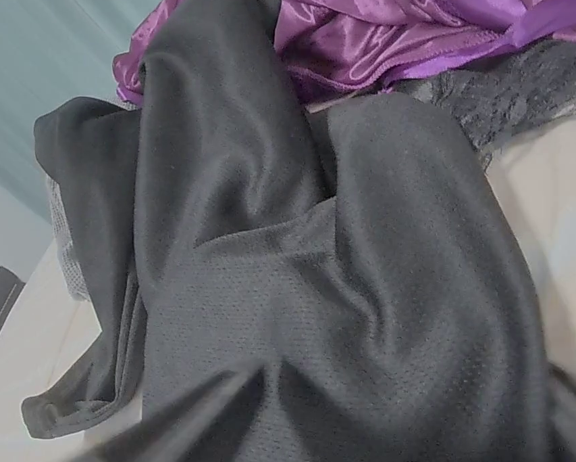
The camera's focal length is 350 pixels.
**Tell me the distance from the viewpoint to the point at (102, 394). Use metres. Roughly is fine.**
0.18 m

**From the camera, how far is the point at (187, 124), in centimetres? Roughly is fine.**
17 cm

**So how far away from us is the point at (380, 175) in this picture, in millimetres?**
108 mm

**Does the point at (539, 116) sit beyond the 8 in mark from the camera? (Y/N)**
N

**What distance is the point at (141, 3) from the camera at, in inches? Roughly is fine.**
50 in

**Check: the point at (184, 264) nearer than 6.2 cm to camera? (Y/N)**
N

